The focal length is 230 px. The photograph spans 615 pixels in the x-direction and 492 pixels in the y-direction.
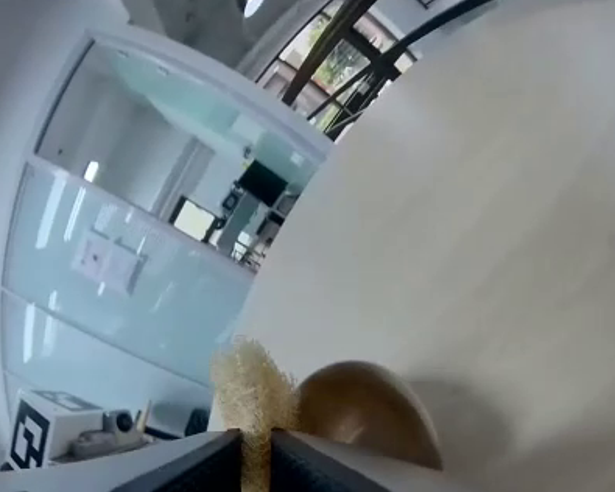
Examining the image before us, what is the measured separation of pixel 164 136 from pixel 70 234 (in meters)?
2.836

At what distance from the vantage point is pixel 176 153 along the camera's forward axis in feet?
11.593

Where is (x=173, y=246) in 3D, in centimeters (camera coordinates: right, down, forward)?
(-88.3, -3.1, 142.2)

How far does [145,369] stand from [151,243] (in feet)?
3.643

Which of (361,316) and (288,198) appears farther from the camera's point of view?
(288,198)

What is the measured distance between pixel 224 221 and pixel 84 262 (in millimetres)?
2148

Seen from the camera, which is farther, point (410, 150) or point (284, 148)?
point (284, 148)

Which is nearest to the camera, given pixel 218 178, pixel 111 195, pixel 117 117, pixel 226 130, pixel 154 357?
pixel 111 195

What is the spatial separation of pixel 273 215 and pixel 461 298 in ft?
11.759

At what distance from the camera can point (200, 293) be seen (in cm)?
153.7

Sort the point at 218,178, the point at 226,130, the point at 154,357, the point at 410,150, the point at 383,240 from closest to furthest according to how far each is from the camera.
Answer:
the point at 383,240 < the point at 410,150 < the point at 154,357 < the point at 226,130 < the point at 218,178

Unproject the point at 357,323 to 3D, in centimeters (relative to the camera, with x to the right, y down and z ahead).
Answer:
(4.7, 6.8, 20.6)

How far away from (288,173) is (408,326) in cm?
228.1

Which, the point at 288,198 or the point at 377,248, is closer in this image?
the point at 377,248

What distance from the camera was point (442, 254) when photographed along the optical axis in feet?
0.585

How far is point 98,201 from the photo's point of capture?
119.7cm

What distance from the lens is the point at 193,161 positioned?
387.4cm

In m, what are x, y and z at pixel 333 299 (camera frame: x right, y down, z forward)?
(0.030, 0.058, 0.257)

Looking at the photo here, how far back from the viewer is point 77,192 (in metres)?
1.129

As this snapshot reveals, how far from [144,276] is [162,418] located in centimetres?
150.5

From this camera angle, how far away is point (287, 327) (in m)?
0.302

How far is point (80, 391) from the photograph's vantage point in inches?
49.30

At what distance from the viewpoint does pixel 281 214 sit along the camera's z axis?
3181mm
